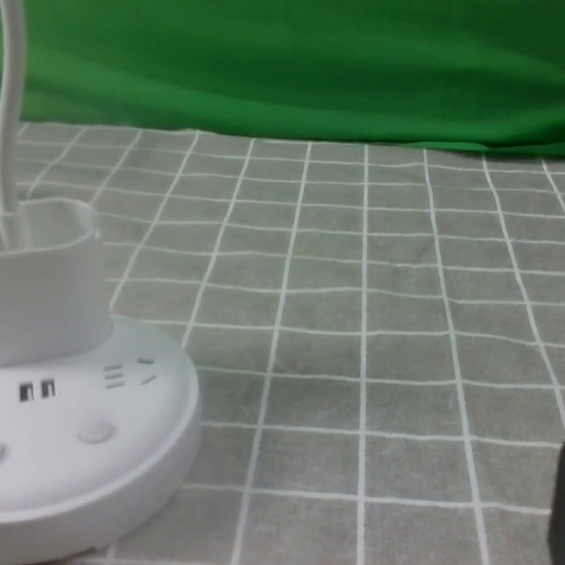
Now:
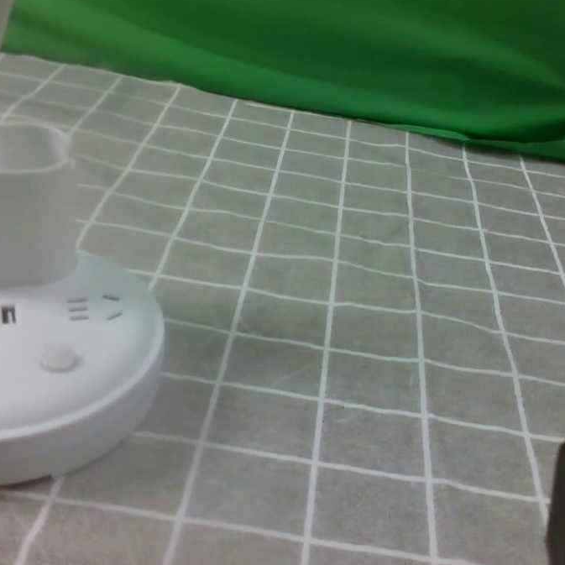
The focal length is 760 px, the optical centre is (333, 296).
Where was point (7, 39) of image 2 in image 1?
[27, 110]
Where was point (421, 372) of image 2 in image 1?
[459, 393]
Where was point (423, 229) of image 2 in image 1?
[449, 246]
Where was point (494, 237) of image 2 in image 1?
[522, 245]
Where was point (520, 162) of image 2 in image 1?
[543, 165]
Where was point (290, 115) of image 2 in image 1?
[308, 147]
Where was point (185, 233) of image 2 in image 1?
[215, 279]
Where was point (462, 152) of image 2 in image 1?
[482, 162]
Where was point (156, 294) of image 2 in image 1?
[190, 348]
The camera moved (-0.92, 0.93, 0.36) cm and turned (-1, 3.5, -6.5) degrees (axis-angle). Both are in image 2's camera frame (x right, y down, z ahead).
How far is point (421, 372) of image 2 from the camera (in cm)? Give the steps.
Match in image 1: (459, 393)
Lens distortion: small
Corrected for the turn = (459, 393) rotated by (1, -3.5, 6.5) degrees = (401, 390)
Shift in x = 401 - 421 = -20 px
Pixels from centre = 401 - 333 = 68 px
Depth = (focal length * move right - pixels from centre * move ahead) / shift = (760 * (-0.92) - 68 * 0.36) / (-20) = (-699.2 - 24.48) / (-20) = -723.68 / (-20) = 36.2 cm
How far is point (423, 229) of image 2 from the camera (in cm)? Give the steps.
Match in image 1: (449, 246)
Lens distortion: small
Corrected for the turn = (449, 246) rotated by (1, -3.5, 6.5) degrees = (408, 244)
Shift in x = 408 - 423 = -15 px
Pixels from centre = 408 - 333 = 75 px
Depth = (focal length * move right - pixels from centre * move ahead) / shift = (760 * (-0.92) - 75 * 0.36) / (-15) = (-699.2 - 27) / (-15) = -726.2 / (-15) = 48.4 cm
